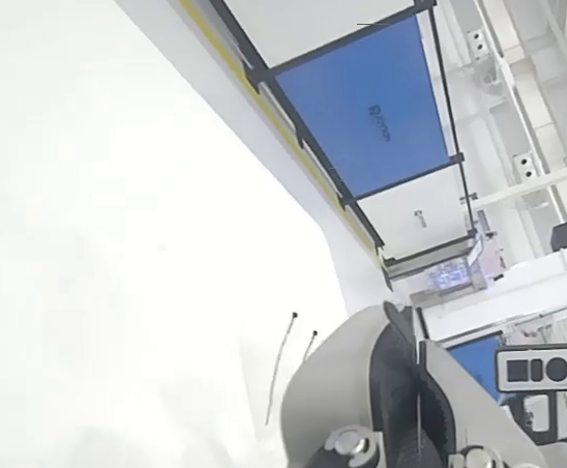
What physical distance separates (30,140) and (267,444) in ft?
0.894

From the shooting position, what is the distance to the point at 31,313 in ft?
0.821

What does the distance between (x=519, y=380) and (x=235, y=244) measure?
29.7 centimetres

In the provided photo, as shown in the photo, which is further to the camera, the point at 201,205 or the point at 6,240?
the point at 201,205

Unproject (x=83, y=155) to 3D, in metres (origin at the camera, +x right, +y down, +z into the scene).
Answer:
(-0.110, -0.040, 0.327)

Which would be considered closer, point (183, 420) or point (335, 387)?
point (335, 387)

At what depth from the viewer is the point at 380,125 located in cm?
243.5

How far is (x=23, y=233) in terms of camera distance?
26.5 centimetres

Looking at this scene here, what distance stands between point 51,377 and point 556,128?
201.27 inches

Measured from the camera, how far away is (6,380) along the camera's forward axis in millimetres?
225

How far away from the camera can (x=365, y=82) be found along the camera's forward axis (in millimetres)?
2206

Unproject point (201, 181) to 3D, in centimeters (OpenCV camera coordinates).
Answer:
(-6.3, -4.0, 45.7)

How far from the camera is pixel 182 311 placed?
0.360 metres

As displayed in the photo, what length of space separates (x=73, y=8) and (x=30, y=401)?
26.1 cm

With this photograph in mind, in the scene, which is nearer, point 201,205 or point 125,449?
point 125,449

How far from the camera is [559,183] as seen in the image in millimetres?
4145

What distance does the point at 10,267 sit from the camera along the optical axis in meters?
0.250

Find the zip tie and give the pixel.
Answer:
(420, 375)
